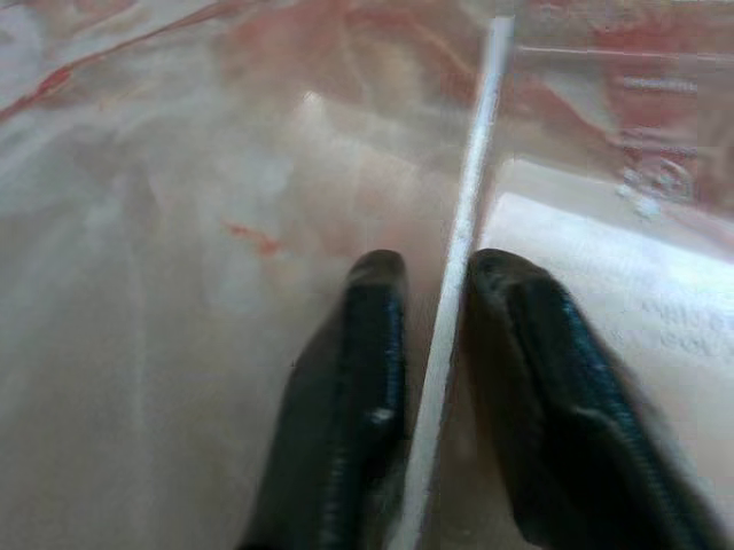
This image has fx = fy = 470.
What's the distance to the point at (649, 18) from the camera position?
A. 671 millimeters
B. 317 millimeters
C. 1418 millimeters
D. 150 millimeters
D
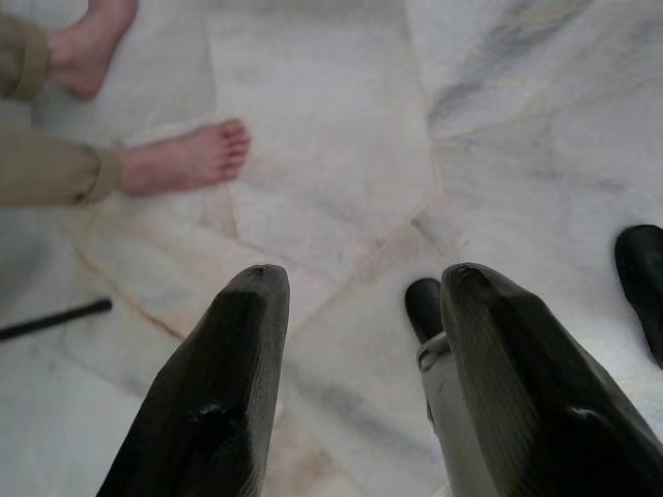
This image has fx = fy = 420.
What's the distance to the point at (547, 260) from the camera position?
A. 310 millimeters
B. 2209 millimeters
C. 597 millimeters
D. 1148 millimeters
C
